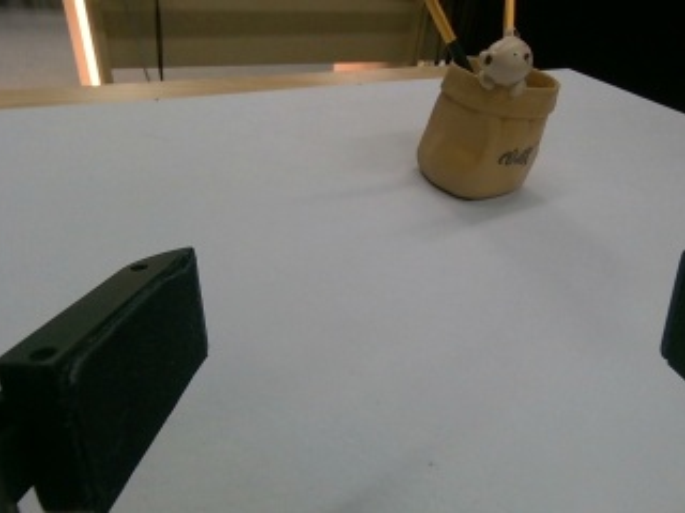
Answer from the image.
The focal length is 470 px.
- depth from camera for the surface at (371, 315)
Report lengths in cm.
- 21.4 centimetres
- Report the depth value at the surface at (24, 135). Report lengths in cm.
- 31.6 centimetres
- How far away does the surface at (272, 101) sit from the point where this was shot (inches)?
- 16.2 inches
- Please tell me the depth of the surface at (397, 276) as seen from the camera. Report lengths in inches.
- 9.4 inches
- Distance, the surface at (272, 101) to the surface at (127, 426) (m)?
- 0.378 metres
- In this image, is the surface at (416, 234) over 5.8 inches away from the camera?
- yes
